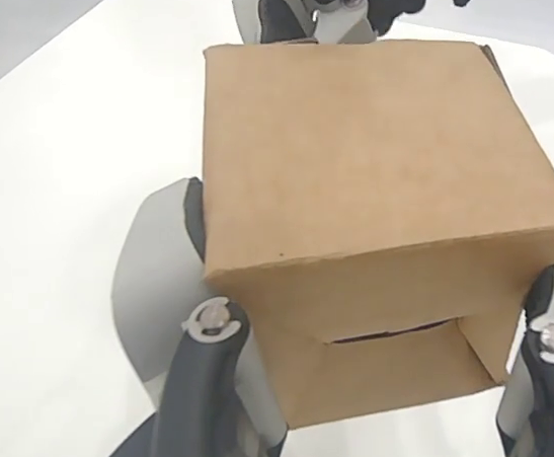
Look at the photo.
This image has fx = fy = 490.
How much depth separates the carton near (366, 161) from the spot at pixel (213, 29)? Close to 19.7 inches.
Does the camera see the spot at pixel (440, 19) at a greater distance than the spot at pixel (203, 310)? Answer yes or no. Yes.
What's the range from the camera to the spot at pixel (277, 236)? Roughly 3.7 inches from the viewpoint.
Please tell me the depth of the spot at pixel (109, 441) as seen from the camera. Somewhere near 10.6 inches.
what depth is the spot at pixel (52, 331) at The depth is 12.5 inches.
